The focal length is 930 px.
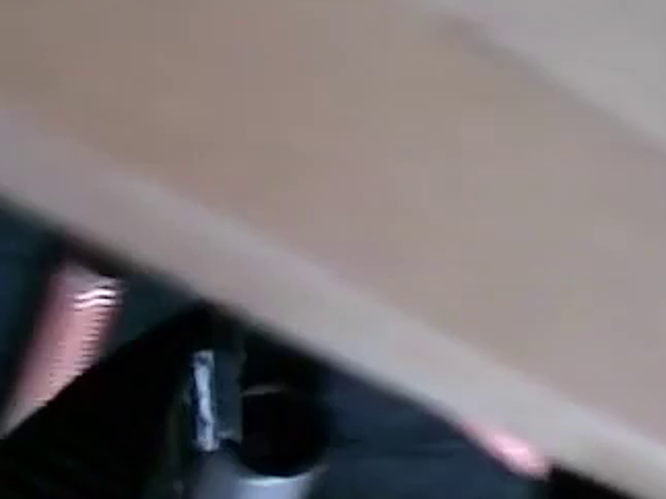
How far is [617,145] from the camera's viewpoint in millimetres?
100

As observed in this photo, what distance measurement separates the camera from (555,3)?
0.306ft

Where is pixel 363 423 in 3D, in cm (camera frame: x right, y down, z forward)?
(0.5, 2.6, 14.3)

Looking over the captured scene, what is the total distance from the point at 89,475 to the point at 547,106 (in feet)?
0.198

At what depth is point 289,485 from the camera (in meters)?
0.144

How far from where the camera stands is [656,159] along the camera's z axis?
0.102m

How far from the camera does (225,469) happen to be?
142 mm

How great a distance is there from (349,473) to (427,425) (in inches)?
0.74

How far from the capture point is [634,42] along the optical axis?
0.094 metres

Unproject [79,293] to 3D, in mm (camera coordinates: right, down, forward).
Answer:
(-37, 6, 137)

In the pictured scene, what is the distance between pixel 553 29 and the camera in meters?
0.095

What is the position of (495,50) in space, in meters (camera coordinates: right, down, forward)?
(0.017, -0.021, 0.098)

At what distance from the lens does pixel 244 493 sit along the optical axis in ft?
0.471

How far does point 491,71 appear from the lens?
3.82 inches
